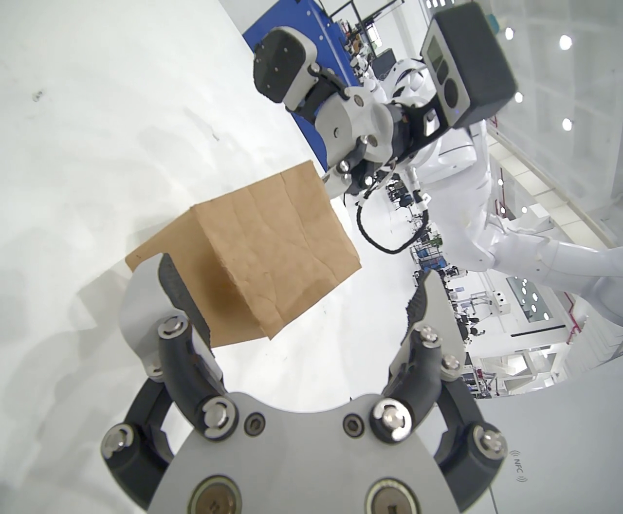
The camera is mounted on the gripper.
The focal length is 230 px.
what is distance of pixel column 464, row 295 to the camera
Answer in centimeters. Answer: I'd estimate 609.8 centimeters.
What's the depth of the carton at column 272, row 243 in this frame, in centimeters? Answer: Estimated at 13.7 centimeters.
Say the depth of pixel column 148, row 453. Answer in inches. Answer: Maybe 2.4 inches.
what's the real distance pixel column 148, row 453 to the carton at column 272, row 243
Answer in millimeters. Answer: Straight line: 103 millimeters.
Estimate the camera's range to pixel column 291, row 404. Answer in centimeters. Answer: 23.9 centimeters from the camera.
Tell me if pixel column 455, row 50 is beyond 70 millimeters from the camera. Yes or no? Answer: yes
